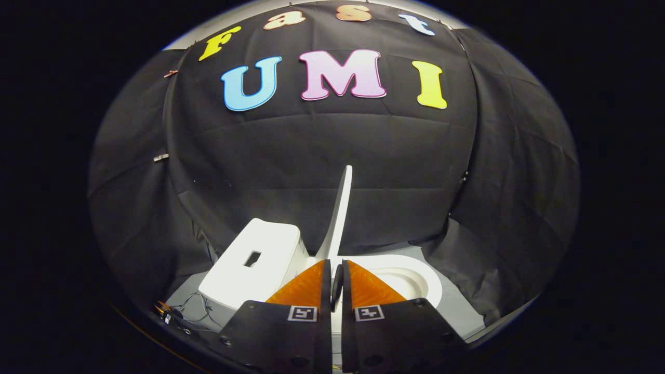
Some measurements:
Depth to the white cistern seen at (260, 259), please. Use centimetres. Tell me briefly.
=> Measured from the camera, the white cistern seen at (260, 259) is 39.7 cm away.
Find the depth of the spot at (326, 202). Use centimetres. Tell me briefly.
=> The camera is separated from the spot at (326, 202) by 90.4 cm.
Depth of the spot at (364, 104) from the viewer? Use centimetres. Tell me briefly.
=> In this image, the depth of the spot at (364, 104) is roughly 63.3 cm.
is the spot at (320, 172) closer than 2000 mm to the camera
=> yes
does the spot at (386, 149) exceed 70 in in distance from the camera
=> no
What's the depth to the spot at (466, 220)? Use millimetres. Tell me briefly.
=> The distance between the lens and the spot at (466, 220) is 865 mm.
